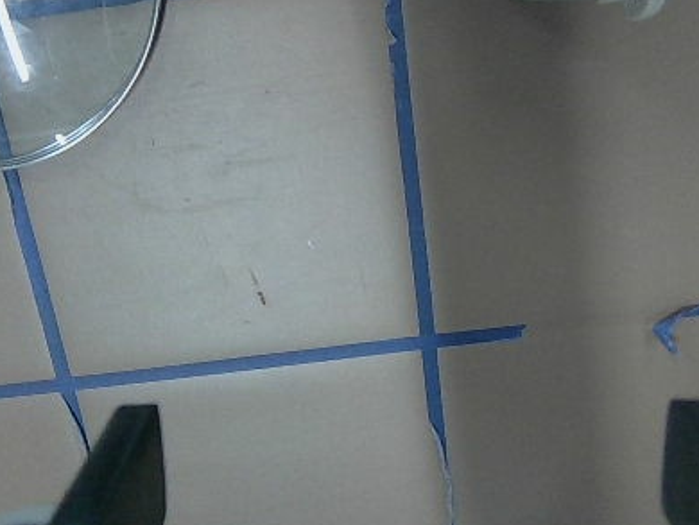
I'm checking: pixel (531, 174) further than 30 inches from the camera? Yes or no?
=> no
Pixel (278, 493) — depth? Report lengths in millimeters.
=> It's about 589 millimeters away.
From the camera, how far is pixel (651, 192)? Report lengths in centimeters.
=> It's about 50.8 centimeters away.
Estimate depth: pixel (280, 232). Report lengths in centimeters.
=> Maybe 51.9 centimeters.
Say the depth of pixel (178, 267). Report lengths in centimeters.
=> Roughly 52.8 centimeters from the viewpoint.
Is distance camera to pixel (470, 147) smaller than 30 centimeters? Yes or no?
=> no
